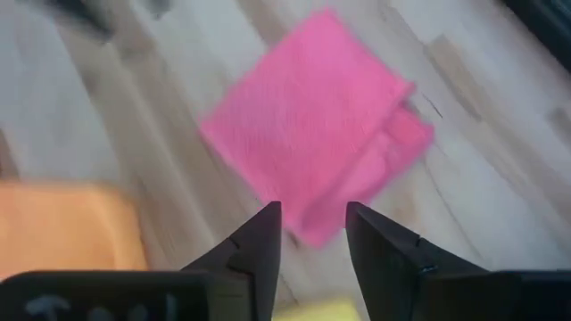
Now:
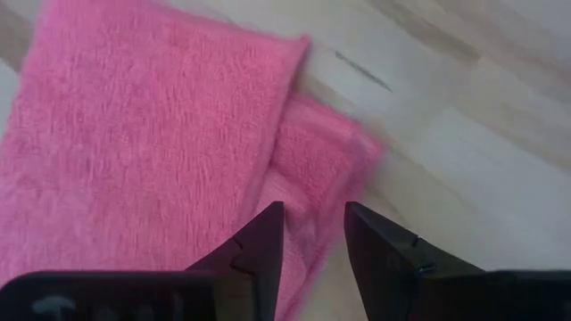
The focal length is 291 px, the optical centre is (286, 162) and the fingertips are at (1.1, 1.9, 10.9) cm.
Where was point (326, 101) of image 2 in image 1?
[415, 114]
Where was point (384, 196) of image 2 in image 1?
[428, 167]
